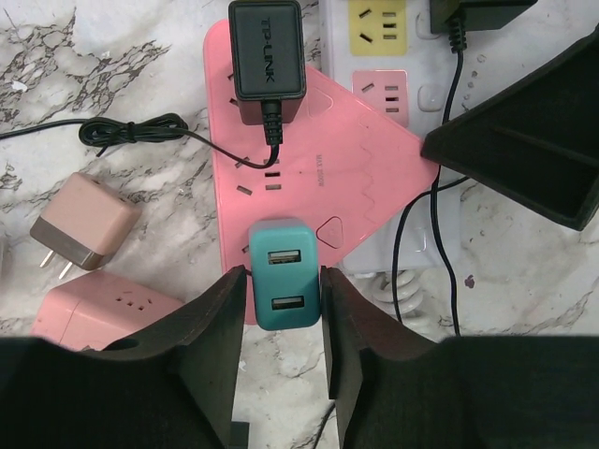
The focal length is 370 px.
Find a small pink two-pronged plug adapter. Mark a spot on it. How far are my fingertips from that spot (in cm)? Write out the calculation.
Where the fingertips would meet: at (285, 275), depth ≈ 14.9 cm
Small pink two-pronged plug adapter: at (88, 220), depth ≈ 20.7 cm
Ahead = object depth - fingertip depth = 20.7 - 14.9 = 5.8 cm
Right of the fingertips ≈ -11.5 cm
Down from the fingertips ≈ -2.4 cm
Straight-line distance = sqrt(ahead^2 + right^2 + down^2) = sqrt(5.8^2 + (-11.5)^2 + (-2.4)^2) = 13.1 cm
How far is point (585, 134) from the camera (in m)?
0.130
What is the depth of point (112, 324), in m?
0.181
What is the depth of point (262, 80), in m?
0.130
